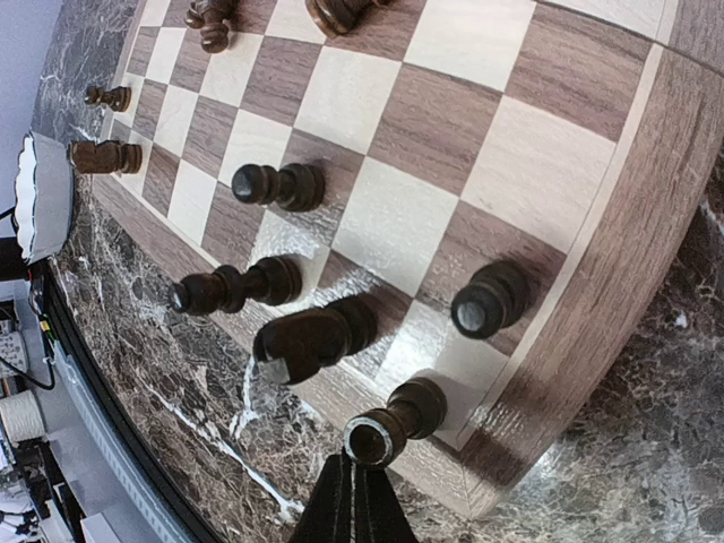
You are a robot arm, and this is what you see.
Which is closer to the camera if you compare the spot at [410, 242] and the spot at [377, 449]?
The spot at [377, 449].

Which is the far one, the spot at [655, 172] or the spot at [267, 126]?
The spot at [267, 126].

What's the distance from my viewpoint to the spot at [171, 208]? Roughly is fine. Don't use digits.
One hundred sixty-five millimetres.

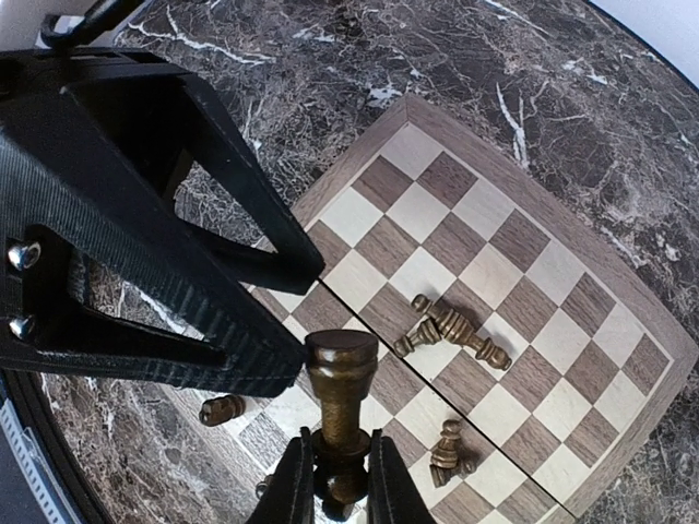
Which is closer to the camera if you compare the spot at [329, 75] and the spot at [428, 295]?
The spot at [428, 295].

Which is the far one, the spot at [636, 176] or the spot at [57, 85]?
The spot at [636, 176].

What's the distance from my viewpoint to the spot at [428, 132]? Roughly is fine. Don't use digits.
Two hundred forty-one millimetres.

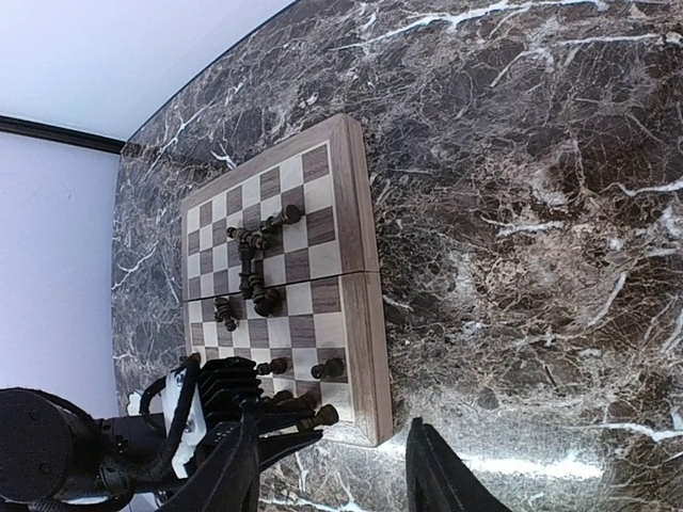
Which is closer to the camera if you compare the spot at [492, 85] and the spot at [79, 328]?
The spot at [492, 85].

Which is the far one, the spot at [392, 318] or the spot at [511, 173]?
The spot at [392, 318].

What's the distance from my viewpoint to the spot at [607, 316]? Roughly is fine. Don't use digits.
One hundred eighty-eight millimetres.

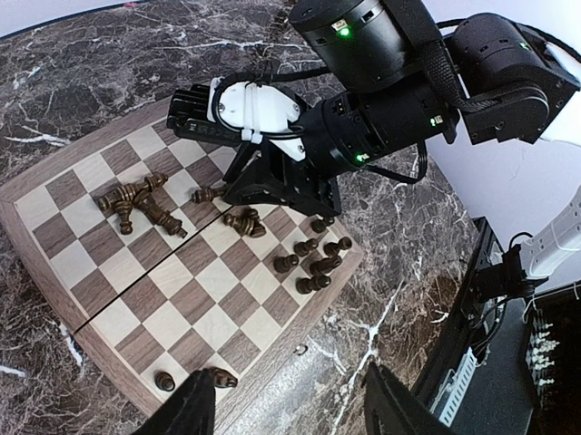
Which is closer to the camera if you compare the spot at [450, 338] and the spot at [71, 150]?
The spot at [71, 150].

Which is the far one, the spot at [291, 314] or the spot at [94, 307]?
The spot at [291, 314].

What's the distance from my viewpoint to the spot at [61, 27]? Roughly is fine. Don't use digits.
Two hundred ninety-three millimetres.

